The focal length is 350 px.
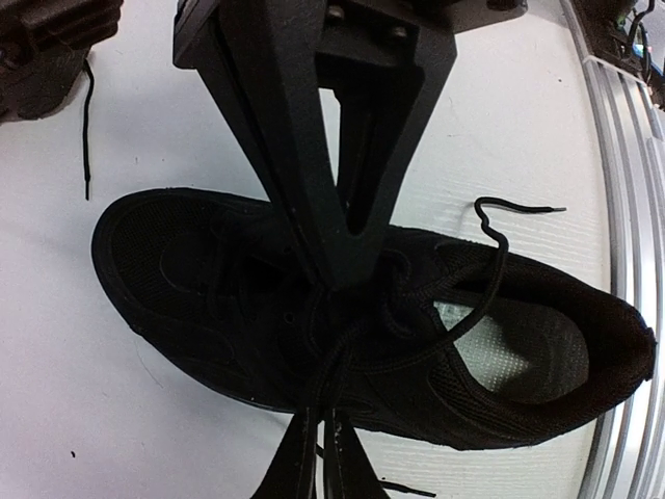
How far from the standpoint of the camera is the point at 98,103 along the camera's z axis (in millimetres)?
263

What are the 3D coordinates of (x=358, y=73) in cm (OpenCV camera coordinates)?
(1.0, -4.7, 9.0)

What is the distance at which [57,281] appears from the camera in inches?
8.41

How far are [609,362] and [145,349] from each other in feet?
0.79

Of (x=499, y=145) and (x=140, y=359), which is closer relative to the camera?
(x=140, y=359)

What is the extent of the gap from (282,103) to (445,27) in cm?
5.5

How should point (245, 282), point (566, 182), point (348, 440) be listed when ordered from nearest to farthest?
point (348, 440) < point (245, 282) < point (566, 182)

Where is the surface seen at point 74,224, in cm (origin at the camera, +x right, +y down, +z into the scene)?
(-19.3, -1.5, 22.7)

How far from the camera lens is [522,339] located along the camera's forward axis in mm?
146

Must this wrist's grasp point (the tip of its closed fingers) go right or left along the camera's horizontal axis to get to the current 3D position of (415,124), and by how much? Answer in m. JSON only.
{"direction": "right", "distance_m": 0.025}

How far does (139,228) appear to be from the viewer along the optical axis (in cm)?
15.5

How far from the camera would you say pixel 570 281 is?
117 millimetres

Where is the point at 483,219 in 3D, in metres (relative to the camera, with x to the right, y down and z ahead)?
(0.108, -0.016, 0.222)

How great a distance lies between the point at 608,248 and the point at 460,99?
16.8cm

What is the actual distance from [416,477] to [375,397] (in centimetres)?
10.9

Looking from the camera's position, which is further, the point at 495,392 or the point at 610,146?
the point at 610,146

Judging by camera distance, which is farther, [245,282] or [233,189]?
[233,189]

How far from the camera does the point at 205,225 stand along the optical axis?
0.15 m

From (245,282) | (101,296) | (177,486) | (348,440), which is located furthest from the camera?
(101,296)

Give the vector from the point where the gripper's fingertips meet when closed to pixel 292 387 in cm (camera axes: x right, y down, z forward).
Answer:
(-1.3, 0.5, 3.8)

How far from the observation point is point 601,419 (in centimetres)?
17.5

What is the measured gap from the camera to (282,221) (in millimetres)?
96

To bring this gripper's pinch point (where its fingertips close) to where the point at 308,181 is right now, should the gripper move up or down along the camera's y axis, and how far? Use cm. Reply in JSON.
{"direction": "up", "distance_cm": 6.6}

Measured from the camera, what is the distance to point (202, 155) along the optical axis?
9.45 inches

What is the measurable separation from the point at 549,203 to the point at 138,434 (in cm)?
32.6

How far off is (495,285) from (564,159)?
20.4 centimetres

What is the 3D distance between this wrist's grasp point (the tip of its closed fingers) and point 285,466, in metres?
0.03
